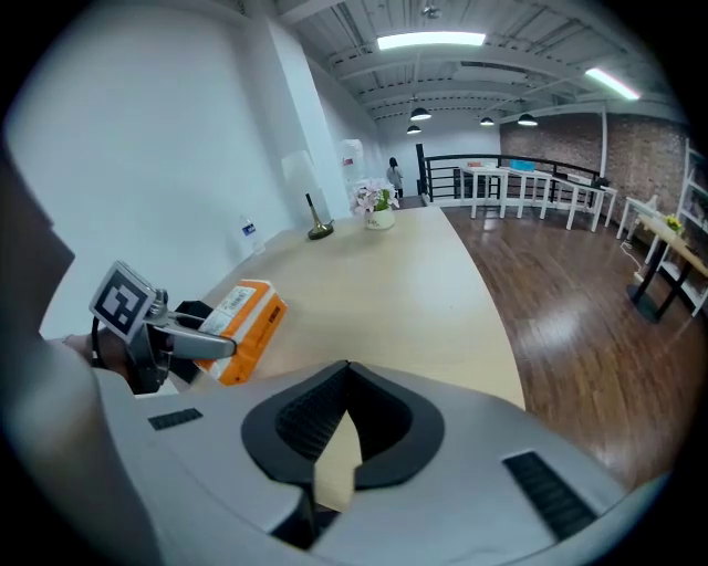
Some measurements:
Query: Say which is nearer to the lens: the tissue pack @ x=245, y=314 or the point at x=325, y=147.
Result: tissue pack @ x=245, y=314
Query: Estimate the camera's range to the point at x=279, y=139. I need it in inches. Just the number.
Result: 37
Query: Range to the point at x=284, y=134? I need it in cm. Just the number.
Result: 92
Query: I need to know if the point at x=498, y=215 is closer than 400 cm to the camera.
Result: yes
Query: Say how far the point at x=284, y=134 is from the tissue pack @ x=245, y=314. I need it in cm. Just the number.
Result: 137
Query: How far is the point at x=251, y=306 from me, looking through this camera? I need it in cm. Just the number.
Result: 21
